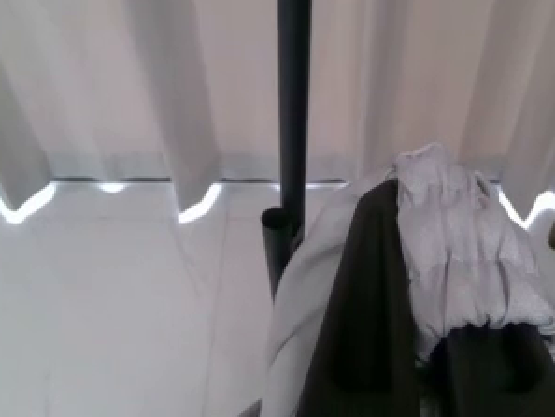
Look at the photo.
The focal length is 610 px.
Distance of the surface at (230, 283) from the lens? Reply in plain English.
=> Depth: 1.34 meters.
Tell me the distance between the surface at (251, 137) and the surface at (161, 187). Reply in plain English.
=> Straight line: 0.26 meters.
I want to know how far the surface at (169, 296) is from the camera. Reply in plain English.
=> Looks like 1.32 meters.
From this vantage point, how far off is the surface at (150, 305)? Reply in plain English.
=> Roughly 1.31 meters from the viewpoint.
